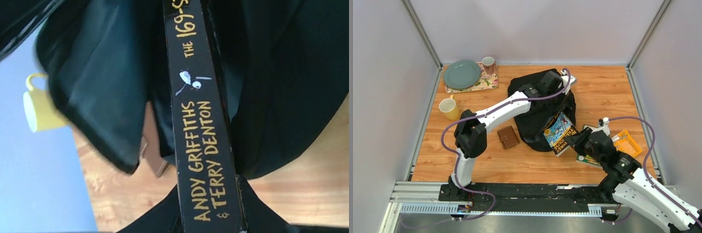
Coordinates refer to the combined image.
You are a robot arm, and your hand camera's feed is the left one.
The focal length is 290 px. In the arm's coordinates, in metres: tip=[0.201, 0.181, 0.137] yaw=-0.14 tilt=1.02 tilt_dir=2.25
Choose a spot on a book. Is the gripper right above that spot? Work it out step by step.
Book: at (196, 110)
Going straight down, the gripper lands at: (327, 146)
Gap right in the picture ≈ 0.034 m, ignoring height (the point only appears left of the landing spot because of the viewpoint)
Gap up in the picture ≈ 0.043 m
Picture right, in the arm's axes = (cos(yaw), sin(yaw)) = (cos(-0.14), sin(-0.14)) = (0.990, -0.140)
Picture up, in the arm's axes = (-sin(yaw), cos(yaw)) = (0.140, 0.990)
Move = gap right × picture right + gap up × picture up = 0.034 × (0.990, -0.140) + 0.043 × (0.140, 0.990) = (0.040, 0.038) m
New position = tip + move = (0.201, 0.181) + (0.040, 0.038) = (0.241, 0.219) m
Distance to move = √(0.040² + 0.038²) = 0.055 m
Lined up (within 0.02 m)? 0.055 ≥ 0.02, so no
